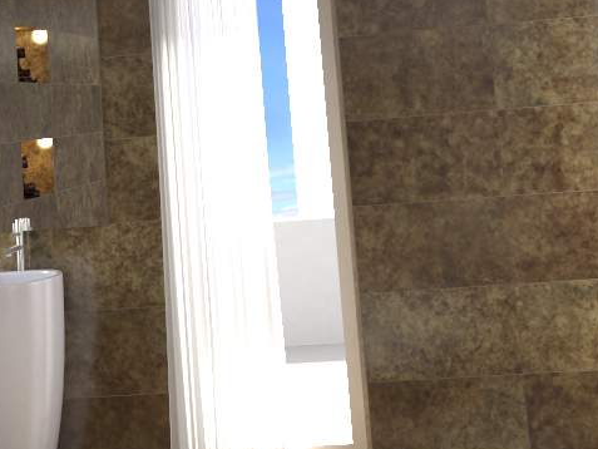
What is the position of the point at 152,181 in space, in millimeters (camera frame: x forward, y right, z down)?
(4731, -631, -188)

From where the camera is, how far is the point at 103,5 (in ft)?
15.3

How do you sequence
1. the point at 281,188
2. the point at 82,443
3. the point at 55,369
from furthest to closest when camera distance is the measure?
the point at 281,188 > the point at 82,443 > the point at 55,369

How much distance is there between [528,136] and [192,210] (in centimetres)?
144

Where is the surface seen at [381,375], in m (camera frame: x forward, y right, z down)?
(4.72, 0.34, 0.60)

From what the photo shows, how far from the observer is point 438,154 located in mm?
4599

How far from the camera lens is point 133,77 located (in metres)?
4.69

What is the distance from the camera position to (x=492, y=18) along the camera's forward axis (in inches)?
177

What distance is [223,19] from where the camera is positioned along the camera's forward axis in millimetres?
4587

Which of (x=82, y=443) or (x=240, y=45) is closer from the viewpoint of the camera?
(x=240, y=45)

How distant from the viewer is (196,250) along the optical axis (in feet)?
15.4

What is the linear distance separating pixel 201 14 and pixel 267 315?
4.24ft

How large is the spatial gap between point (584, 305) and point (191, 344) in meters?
1.63

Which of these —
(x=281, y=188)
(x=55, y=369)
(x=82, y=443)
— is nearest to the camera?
(x=55, y=369)

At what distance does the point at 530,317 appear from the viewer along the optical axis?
183 inches

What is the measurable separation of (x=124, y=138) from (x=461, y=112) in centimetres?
145

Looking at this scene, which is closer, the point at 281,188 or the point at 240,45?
the point at 240,45

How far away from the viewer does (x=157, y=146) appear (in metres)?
4.71

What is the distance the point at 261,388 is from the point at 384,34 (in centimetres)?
155

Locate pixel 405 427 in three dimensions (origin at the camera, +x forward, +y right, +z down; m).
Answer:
(4.74, 0.44, 0.80)

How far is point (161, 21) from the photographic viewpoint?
464 cm

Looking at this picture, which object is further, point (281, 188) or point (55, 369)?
point (281, 188)

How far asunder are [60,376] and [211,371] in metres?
0.62
